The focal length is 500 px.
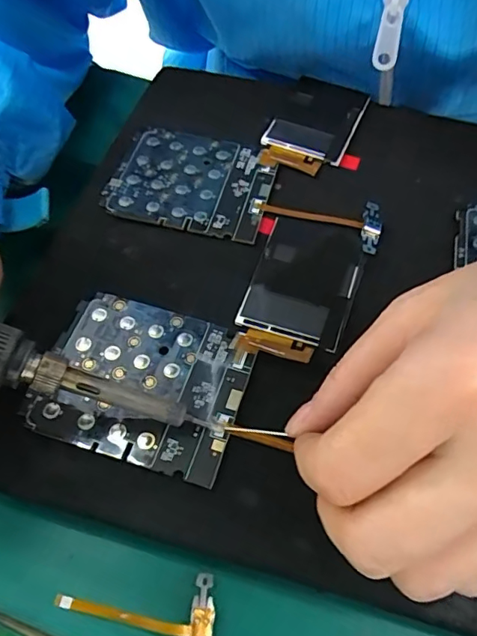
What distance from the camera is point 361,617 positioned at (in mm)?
175

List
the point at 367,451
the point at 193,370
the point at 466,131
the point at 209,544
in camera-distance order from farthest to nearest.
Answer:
the point at 466,131 > the point at 193,370 > the point at 209,544 > the point at 367,451

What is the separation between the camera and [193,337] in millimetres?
202

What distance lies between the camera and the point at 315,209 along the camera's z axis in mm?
241

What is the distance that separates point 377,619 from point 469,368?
0.379 feet

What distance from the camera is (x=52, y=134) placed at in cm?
24.9

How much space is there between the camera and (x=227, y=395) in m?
0.19

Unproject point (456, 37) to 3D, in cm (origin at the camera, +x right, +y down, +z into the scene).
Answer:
(9.5, -12.2, 21.5)

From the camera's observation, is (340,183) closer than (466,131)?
Yes

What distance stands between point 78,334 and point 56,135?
11.1 cm

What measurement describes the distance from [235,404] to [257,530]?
0.04 meters

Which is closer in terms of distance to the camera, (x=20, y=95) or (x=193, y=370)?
(x=193, y=370)

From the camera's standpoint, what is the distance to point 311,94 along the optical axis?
0.28 meters

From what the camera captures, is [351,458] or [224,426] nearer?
[351,458]

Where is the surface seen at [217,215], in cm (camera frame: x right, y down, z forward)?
(-1.0, -4.8, 23.5)

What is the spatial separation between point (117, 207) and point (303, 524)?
0.16 m

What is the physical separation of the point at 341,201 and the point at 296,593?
0.561 ft

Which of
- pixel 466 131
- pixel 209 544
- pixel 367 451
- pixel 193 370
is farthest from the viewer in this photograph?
pixel 466 131

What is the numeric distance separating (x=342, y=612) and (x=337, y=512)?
0.234ft

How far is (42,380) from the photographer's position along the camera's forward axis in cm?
15.7

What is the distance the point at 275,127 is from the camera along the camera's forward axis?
269 mm

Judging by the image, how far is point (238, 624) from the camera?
17.4 cm

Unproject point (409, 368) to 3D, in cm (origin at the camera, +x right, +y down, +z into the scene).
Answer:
(4.2, 1.2, 12.2)
